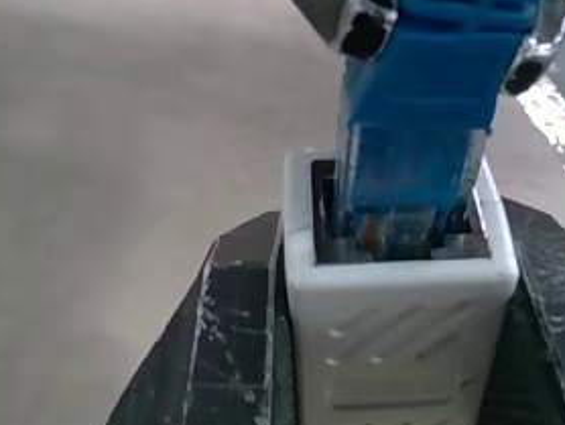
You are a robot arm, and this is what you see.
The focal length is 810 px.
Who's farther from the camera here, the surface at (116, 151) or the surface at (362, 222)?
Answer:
The surface at (116, 151).
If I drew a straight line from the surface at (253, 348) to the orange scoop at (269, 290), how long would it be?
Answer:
Not in this picture.
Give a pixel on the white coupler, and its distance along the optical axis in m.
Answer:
(387, 362), 0.078 m
